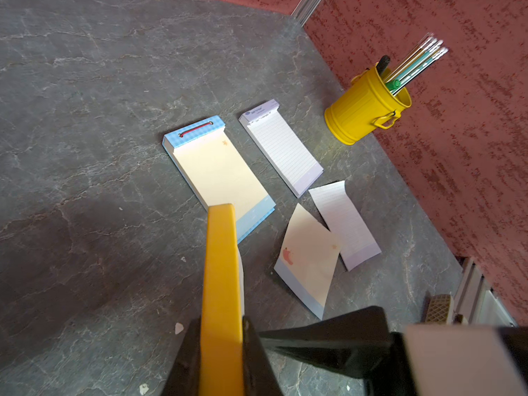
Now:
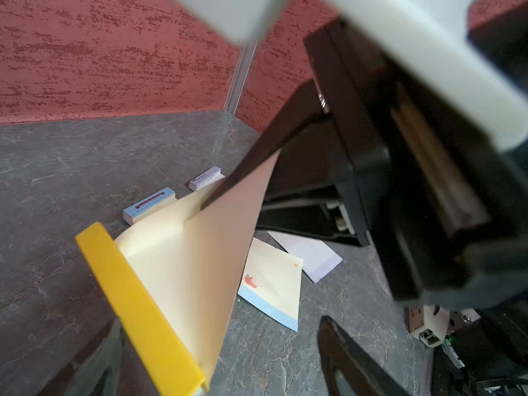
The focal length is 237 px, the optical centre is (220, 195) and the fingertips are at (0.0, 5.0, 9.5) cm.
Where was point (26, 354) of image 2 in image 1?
[48, 288]
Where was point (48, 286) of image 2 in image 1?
[72, 211]
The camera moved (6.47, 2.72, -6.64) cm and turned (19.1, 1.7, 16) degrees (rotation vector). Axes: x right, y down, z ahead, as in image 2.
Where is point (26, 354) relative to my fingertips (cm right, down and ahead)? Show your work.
Same point in image 1: (48, 288)
Lens distortion: small
With the camera's turn undone = (48, 288) rotated by (-19.1, -1.7, -16) degrees = (43, 466)
Shift in y = 466 - 354 = 112 px
Pixels from centre = 466 - 195 = 271 px
Depth = (focal length × move down - pixels from centre × move ahead) / shift = (237 × 2.72 - 271 × (-6.64)) / 112 = (644.64 - (-1799.44)) / 112 = 2444.08 / 112 = 21.8 cm
Right of the camera ≈ -17.9 cm
Down from the camera ≈ 13.7 cm
Offset = (right, down, depth) - fingertips = (-17.9, 13.7, 21.8) - (0.0, 5.0, 9.5) = (-17.9, 8.7, 12.3) cm
Would the fingertips close on that exact spot? no
